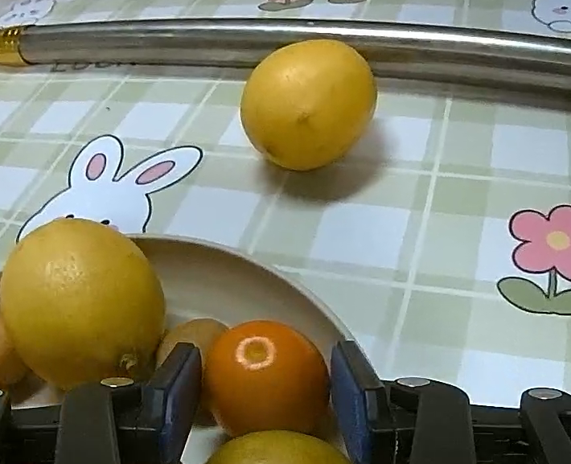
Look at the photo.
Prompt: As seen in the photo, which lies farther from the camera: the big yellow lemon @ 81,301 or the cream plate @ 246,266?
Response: the cream plate

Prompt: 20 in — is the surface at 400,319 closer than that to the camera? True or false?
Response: true

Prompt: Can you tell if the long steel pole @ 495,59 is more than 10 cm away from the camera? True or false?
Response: true

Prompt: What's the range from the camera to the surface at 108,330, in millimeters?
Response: around 169 mm

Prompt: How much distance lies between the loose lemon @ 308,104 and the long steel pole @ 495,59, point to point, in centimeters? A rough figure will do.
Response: around 10 cm

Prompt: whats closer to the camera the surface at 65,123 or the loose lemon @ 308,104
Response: the loose lemon @ 308,104

